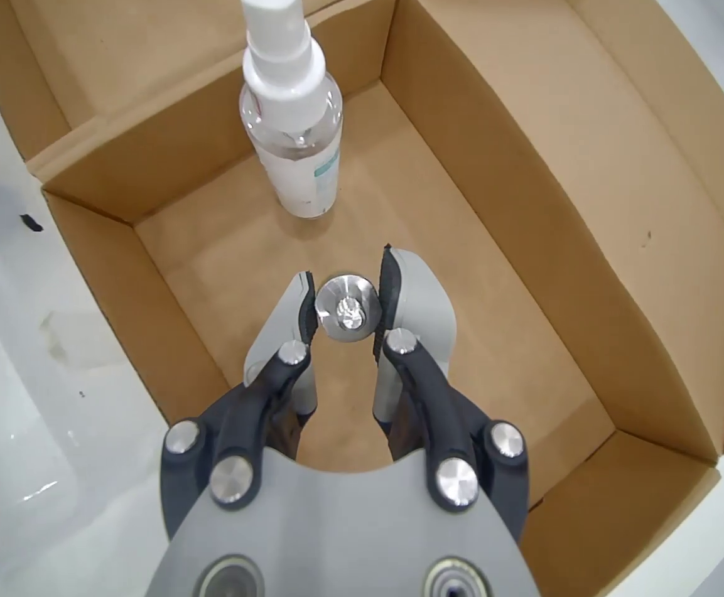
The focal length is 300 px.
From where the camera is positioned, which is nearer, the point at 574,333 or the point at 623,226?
the point at 623,226

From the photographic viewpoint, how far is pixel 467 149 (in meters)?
0.182

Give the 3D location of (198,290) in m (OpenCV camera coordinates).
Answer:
(-0.108, -0.005, 0.192)

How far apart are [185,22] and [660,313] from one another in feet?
1.197

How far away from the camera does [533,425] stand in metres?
0.213

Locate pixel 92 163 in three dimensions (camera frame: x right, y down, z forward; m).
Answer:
(-0.133, -0.066, 0.133)

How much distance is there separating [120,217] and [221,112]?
0.093 m

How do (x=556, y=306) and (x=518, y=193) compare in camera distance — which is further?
(x=556, y=306)

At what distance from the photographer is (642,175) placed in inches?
7.42

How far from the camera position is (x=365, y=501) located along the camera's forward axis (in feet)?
0.188

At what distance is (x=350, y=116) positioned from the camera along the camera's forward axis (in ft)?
0.669

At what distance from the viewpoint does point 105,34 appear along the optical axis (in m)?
0.187

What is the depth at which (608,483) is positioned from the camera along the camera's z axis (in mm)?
191

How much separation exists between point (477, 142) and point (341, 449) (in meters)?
0.211

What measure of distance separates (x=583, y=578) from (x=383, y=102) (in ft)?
1.033

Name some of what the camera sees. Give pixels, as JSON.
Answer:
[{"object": "white-capped clear spray bottle", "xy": [291, 136]}, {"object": "round silver metal disc", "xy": [348, 314]}]

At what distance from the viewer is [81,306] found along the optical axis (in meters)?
0.189

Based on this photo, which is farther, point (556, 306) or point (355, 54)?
point (556, 306)
